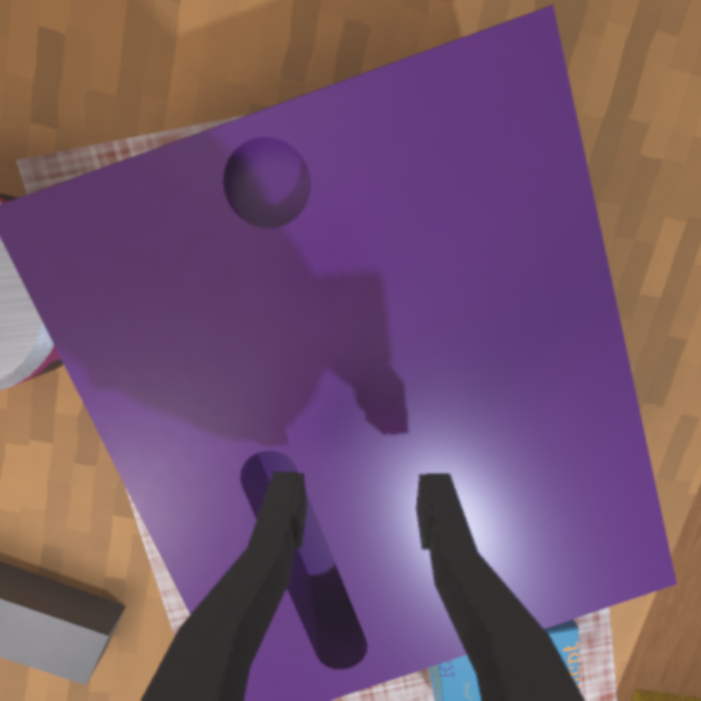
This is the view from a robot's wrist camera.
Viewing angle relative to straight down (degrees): 13
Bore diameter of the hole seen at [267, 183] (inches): 1
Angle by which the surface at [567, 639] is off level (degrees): 1
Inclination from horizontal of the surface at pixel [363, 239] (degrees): 0
